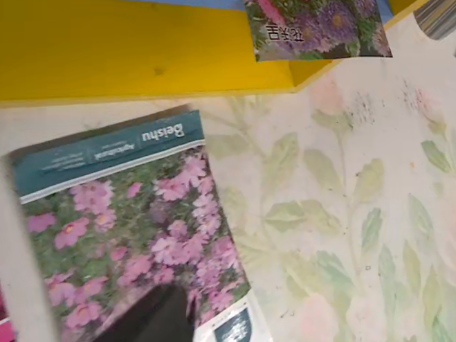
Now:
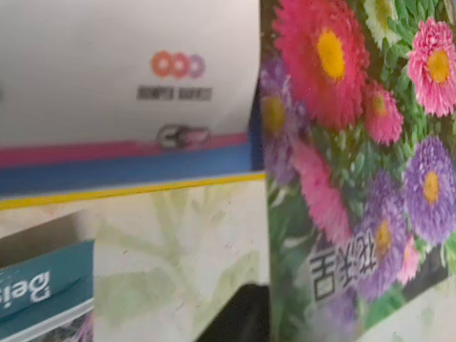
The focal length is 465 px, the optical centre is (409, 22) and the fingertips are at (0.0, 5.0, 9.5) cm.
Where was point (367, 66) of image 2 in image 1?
out of view
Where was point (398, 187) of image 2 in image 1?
[314, 17]
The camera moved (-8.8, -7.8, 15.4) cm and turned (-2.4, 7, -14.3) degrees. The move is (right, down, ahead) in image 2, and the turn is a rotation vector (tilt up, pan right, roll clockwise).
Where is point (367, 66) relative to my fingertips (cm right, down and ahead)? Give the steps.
Match in image 1: out of view, so can't triangulate
Depth by eye ≈ 12.9 cm
Right of the camera = (x - centre x) * depth / focal length = (367 - 409) * 12.9 / 465 = -1.2 cm
Down from the camera = (y - centre y) * depth / focal length = (66 - 22) * 12.9 / 465 = 1.2 cm
Offset = (right, down, depth) - fingertips = (-1.2, 1.2, 12.9) - (0.0, 5.0, 9.5) = (-1.2, -3.8, 3.4) cm
If I closed now, would that point be between the fingertips? no
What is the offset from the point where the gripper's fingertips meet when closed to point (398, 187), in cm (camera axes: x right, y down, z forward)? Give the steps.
Match in image 1: (314, 17)
Lens distortion: small
Corrected for the turn = (314, 17) rotated by (2.4, -7, 14.3) degrees = (260, -34)
Shift in y = -34 - 187 = -221 px
Pixels from centre = -34 - 22 = -56 px
Depth = (focal length * move down - pixels from centre * move ahead) / shift = (465 * (-7.8) - (-56) * 15.4) / (-221) = (-3627 - (-862.4)) / (-221) = -2764.6 / (-221) = 12.5 cm
Right of the camera ≈ -0.3 cm
Down from the camera ≈ 4.1 cm
Offset = (right, down, depth) - fingertips = (-0.3, 4.1, 12.5) - (0.0, 5.0, 9.5) = (-0.3, -0.9, 3.0) cm
If I closed now, would that point be between the fingertips? no
